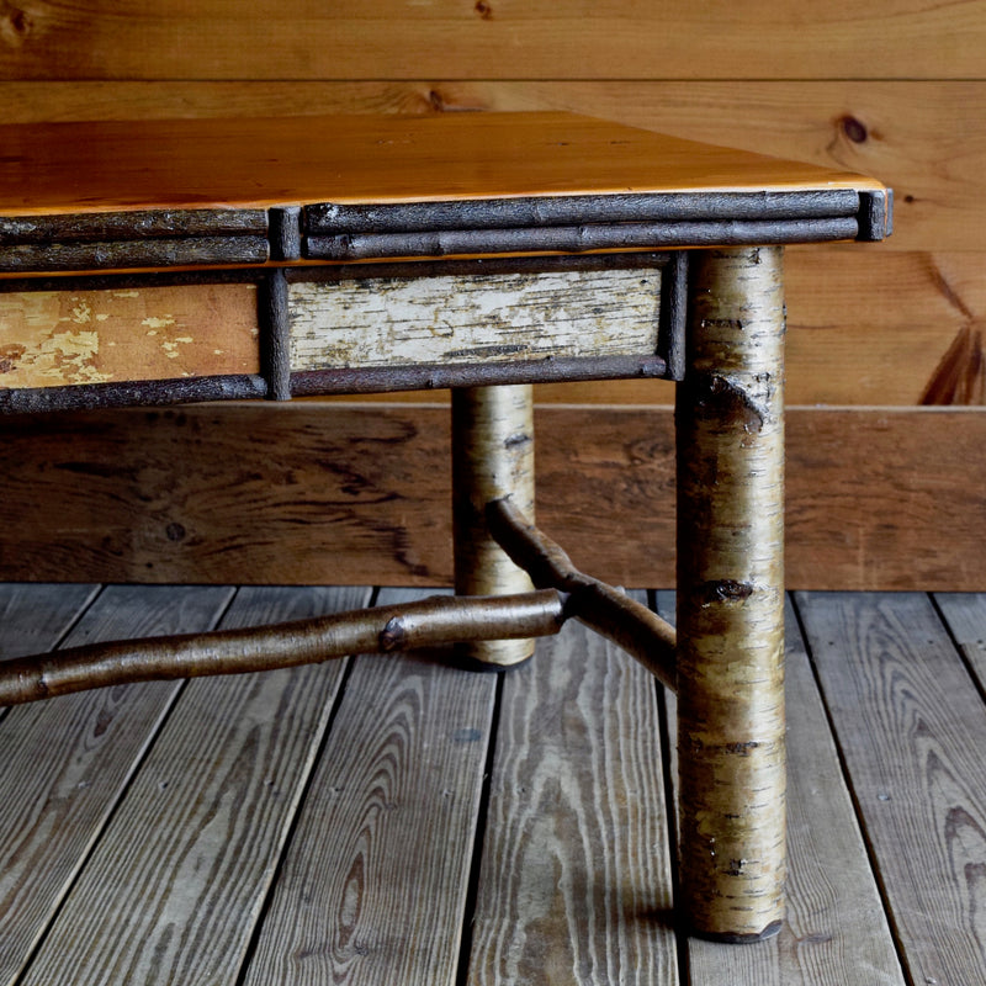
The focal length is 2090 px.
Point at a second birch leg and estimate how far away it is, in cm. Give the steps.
Location: (484, 482)
Endpoints: (489, 388), (489, 664)
Apparent size = 664 - 388 = 276 px
True size ~ 22.8 cm
Distance from the camera = focal length * true size / apparent size = 2090 * 22.8 / 276 = 172.7 cm
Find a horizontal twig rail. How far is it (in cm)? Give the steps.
Location: (587, 592)
Endpoints: (488, 510), (676, 683)
Apparent size = sqrt((676 - 488)**2 + (683 - 510)**2) = 255 px
True size ~ 18.4 cm
Distance from the camera = focal length * true size / apparent size = 2090 * 18.4 / 255 = 150.8 cm
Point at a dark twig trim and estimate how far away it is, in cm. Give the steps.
Location: (579, 238)
Endpoints: (306, 249), (857, 227)
Apparent size = sqrt((857 - 306)**2 + (249 - 227)**2) = 551 px
True size ~ 31.9 cm
Distance from the camera = focal length * true size / apparent size = 2090 * 31.9 / 551 = 121.0 cm
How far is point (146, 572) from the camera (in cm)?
200.9
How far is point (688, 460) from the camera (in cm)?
131.7
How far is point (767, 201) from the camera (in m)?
1.225
